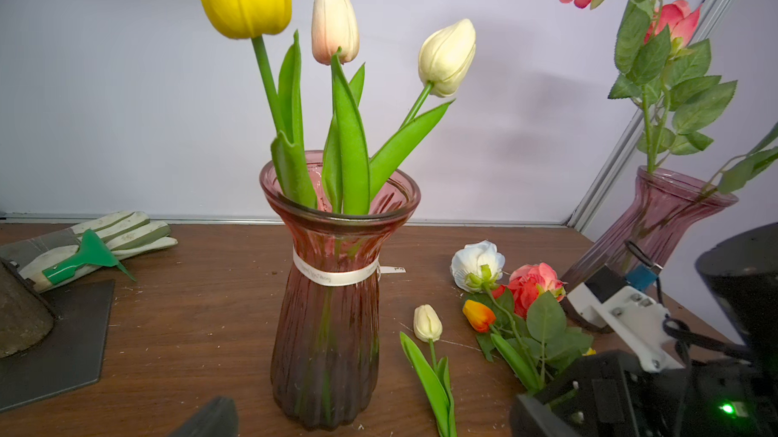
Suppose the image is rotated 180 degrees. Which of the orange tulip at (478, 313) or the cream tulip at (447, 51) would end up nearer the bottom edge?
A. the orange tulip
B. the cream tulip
B

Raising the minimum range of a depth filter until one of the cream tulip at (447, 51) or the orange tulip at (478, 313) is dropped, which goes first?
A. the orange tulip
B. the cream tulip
B

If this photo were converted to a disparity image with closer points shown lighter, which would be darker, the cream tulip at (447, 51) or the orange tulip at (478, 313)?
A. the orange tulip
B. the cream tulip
A

